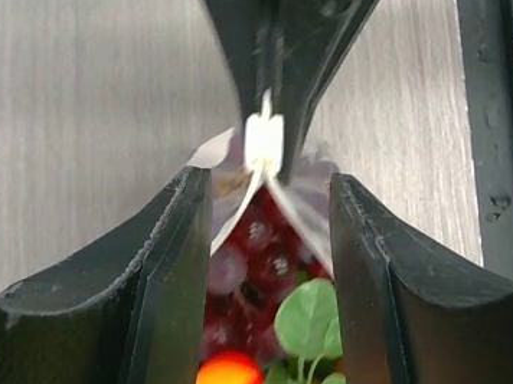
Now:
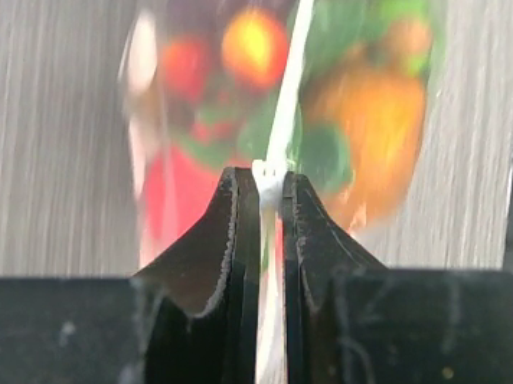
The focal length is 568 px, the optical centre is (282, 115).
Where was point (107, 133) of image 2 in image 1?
hidden
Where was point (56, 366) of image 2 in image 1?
on the gripper
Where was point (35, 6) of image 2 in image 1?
[16, 267]
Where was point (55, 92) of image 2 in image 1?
hidden
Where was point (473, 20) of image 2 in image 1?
[424, 207]
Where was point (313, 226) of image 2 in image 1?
on the gripper
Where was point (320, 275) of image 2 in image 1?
on the gripper
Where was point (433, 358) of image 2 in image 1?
on the gripper
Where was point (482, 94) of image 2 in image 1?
hidden
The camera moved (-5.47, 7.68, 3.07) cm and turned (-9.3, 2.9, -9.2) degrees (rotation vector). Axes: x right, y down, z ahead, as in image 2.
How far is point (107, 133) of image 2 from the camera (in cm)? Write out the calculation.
In image 1: hidden, so can't triangulate
Depth ≈ 35.2 cm
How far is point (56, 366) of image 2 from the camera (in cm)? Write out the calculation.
In image 1: it moves with the camera, so can't triangulate
Depth ≈ 3.1 cm
